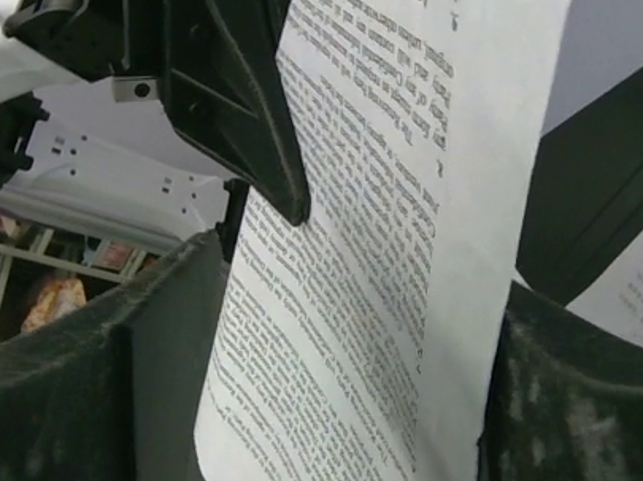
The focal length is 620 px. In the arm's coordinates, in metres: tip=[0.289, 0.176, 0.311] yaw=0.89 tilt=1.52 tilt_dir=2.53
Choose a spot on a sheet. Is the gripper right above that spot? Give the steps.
Sheet: at (440, 140)
Spot straight below the gripper: (361, 254)
Gap right in the image ≈ 0.044 m
Gap up in the image ≈ 0.001 m
Image right, in the arm's axes = (cos(yaw), sin(yaw)) = (cos(0.89), sin(0.89)) = (0.629, 0.777)
Image up, in the arm's axes = (-sin(yaw), cos(yaw)) = (-0.777, 0.629)
Move = gap right * image right + gap up * image up = 0.044 * (0.629, 0.777) + 0.001 * (-0.777, 0.629) = (0.027, 0.035) m
New position = tip + move = (0.289, 0.176) + (0.027, 0.035) = (0.316, 0.211) m
Length of the move = sqrt(0.027^2 + 0.035^2) = 0.044 m
Lined up (within 0.02 m)? 0.044 >= 0.02, so no
